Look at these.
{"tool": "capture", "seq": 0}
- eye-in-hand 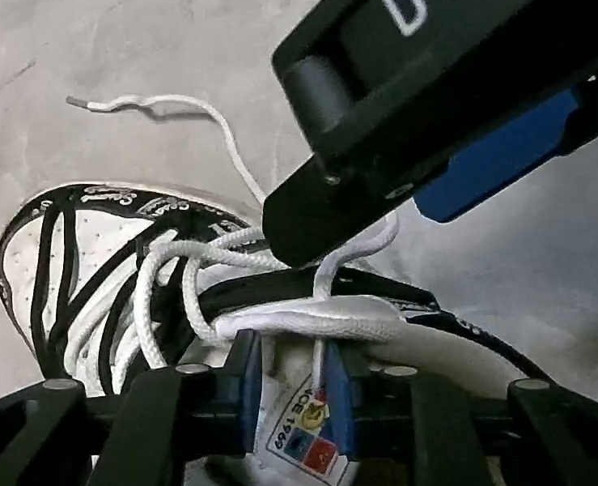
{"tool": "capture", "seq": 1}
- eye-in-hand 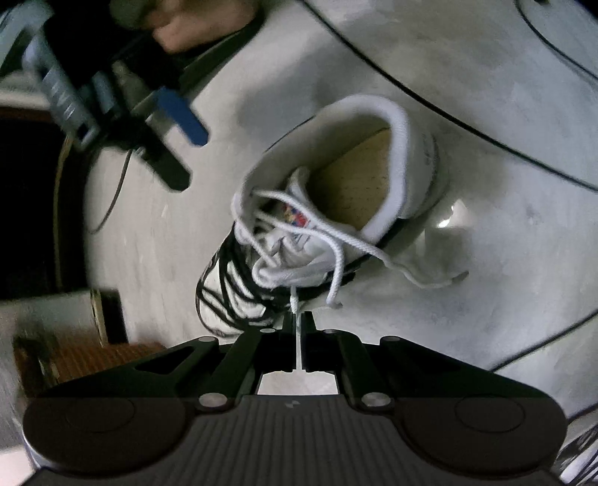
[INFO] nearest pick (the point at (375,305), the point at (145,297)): the point at (375,305)
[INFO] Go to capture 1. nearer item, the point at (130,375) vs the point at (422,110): the point at (130,375)
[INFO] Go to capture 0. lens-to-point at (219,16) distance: 33.0cm
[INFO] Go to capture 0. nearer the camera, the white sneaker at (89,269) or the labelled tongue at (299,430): the labelled tongue
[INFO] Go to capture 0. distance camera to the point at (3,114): 35.1cm
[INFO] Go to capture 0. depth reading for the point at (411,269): 26.7cm
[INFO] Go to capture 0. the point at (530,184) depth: 26.5cm
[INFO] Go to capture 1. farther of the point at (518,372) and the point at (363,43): the point at (363,43)
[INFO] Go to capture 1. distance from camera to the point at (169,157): 14.9cm
